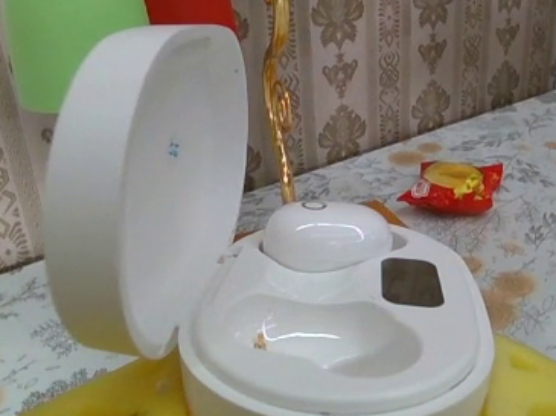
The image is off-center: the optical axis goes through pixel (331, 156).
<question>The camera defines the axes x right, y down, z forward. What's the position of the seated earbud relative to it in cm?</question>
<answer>[-0.1, 1.2, 8.9]</answer>
